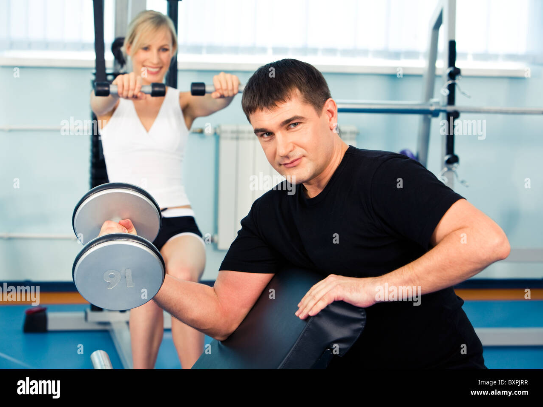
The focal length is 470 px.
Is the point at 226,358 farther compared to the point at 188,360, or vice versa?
the point at 188,360

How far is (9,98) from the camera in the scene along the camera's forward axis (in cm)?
311

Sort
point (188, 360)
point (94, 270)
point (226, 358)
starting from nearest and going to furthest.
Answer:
point (94, 270) → point (226, 358) → point (188, 360)

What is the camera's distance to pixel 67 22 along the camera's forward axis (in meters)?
3.13

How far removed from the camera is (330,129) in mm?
1192

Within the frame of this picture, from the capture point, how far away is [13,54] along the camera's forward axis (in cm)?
313

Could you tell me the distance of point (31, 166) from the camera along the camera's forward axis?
314 cm

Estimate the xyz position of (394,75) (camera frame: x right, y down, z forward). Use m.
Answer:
(0.88, -0.92, 3.38)

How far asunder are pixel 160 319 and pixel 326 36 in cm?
238

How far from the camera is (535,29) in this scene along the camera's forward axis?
133 inches

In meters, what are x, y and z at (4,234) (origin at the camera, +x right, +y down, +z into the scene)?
(-1.73, 0.20, 3.05)

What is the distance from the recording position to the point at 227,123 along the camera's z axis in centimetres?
323

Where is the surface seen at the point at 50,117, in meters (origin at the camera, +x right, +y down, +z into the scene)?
(-1.47, -0.58, 3.15)

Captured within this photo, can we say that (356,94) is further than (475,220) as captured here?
Yes

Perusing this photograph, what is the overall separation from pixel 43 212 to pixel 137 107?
1604 millimetres

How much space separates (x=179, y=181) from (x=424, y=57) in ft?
7.14

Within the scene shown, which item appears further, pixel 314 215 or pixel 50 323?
pixel 50 323

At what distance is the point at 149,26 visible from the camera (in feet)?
6.32

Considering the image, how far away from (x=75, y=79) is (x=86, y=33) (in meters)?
0.32

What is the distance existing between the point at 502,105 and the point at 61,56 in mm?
3138

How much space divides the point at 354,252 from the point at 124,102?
51.8 inches

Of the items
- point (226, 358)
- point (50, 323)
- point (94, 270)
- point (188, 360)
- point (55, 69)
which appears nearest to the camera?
point (94, 270)

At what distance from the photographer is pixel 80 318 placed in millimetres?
2627
